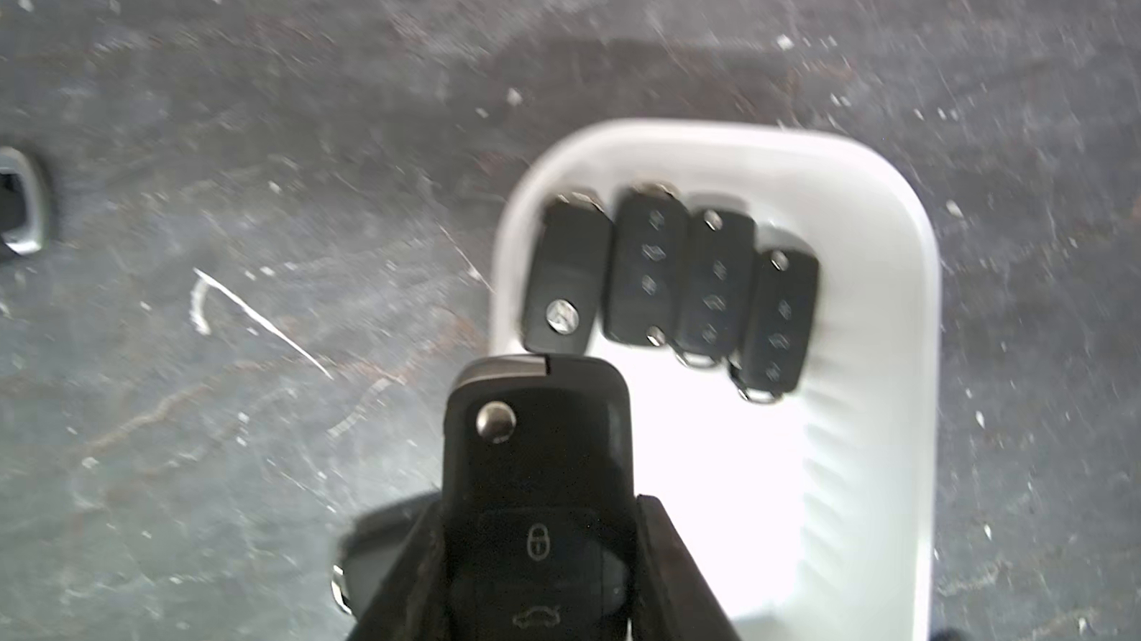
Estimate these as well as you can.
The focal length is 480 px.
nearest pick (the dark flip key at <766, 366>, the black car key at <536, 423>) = the black car key
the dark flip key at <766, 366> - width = 2.9 cm
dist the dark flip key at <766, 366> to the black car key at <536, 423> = 17.5 cm
